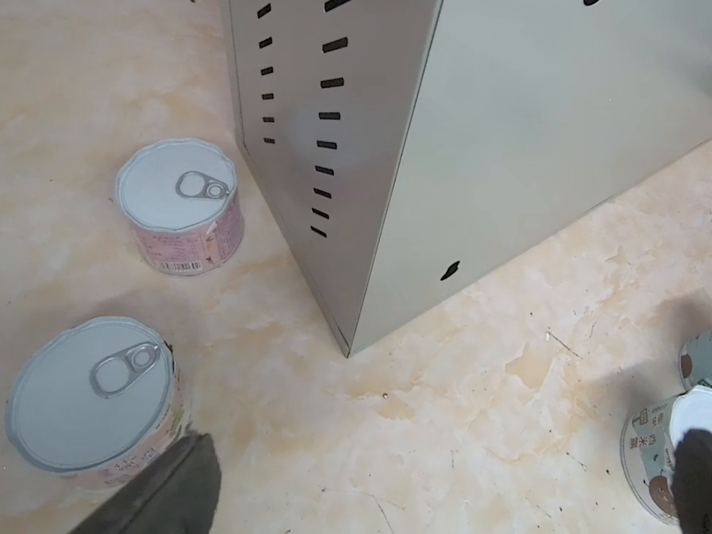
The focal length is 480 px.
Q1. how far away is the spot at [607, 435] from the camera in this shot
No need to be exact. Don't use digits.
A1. thirty-seven centimetres

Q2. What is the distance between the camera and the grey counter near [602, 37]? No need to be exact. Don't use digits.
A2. eighteen centimetres

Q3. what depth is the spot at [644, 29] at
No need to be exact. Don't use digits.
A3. twenty centimetres

